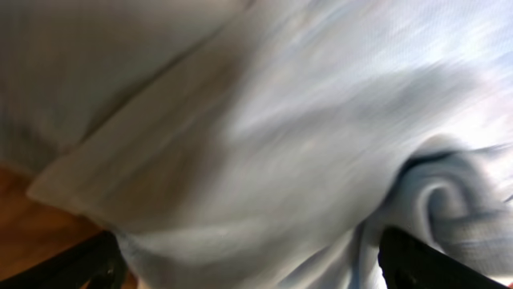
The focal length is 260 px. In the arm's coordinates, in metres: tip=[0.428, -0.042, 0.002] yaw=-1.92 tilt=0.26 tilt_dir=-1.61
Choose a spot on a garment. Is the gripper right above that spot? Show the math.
Garment: at (234, 171)
Going straight down, the gripper lands at: (255, 237)
Offset right in the image ≈ -0.008 m
Offset up in the image ≈ 0.031 m
Image right, in the arm's axes = (cos(yaw), sin(yaw)) = (cos(-1.92), sin(-1.92)) = (-0.342, -0.940)
Image up, in the arm's axes = (-sin(yaw), cos(yaw)) = (0.940, -0.342)
Move = offset right × image right + offset up × image up = -0.008 × (-0.342, -0.940) + 0.031 × (0.940, -0.342) = (0.032, -0.003) m
Goal = tip + move = (0.428, -0.042) + (0.032, -0.003) = (0.460, -0.045) m
Length of the move = √(0.032² + (-0.003)²) = 0.032 m
Lined up (within 0.02 m)? 0.032 ≥ 0.02, so no
